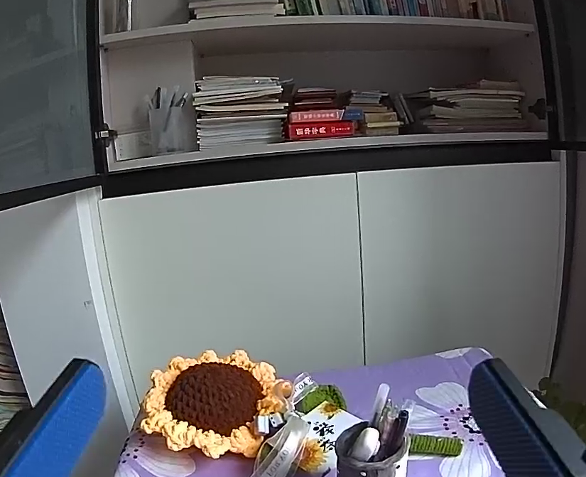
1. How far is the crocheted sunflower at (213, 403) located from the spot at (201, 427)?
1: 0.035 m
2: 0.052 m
1
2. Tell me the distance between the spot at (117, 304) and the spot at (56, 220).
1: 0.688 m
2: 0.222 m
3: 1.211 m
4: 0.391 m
2
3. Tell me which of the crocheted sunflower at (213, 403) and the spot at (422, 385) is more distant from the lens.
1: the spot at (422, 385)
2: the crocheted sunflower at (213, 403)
1
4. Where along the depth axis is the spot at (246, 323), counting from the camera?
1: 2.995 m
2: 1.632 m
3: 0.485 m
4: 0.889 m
4
